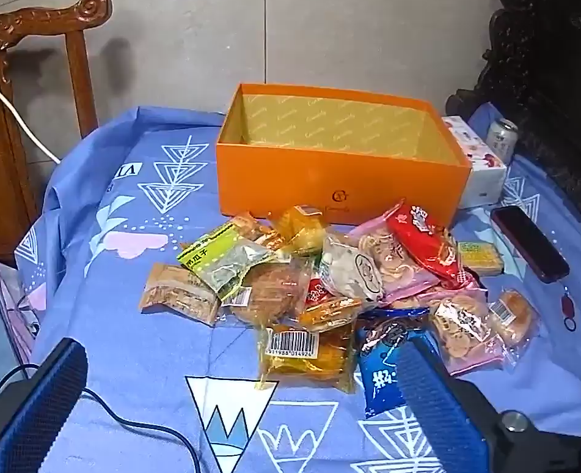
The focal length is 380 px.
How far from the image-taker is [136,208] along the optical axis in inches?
20.62

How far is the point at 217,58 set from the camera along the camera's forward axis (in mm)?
661

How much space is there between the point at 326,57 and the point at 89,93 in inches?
17.73

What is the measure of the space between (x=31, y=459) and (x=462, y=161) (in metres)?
0.531

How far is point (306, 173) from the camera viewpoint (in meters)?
0.465

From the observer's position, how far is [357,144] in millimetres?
665

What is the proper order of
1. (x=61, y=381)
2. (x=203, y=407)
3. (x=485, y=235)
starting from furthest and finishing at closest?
(x=485, y=235) → (x=203, y=407) → (x=61, y=381)

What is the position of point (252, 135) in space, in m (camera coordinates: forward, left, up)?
(0.663, 0.067, 0.183)

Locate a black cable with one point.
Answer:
(185,446)

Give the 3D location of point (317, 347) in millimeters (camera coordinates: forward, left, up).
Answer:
(328, -26, -99)

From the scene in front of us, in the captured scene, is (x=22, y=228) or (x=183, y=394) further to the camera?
(x=22, y=228)

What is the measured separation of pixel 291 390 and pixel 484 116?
0.655 meters

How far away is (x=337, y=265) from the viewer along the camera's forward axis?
37.6cm

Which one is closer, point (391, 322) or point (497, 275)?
point (391, 322)

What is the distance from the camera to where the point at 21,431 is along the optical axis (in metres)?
0.059

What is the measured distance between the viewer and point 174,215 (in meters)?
0.518

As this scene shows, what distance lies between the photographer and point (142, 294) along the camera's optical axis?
404 mm

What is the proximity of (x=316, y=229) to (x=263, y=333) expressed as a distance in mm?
137
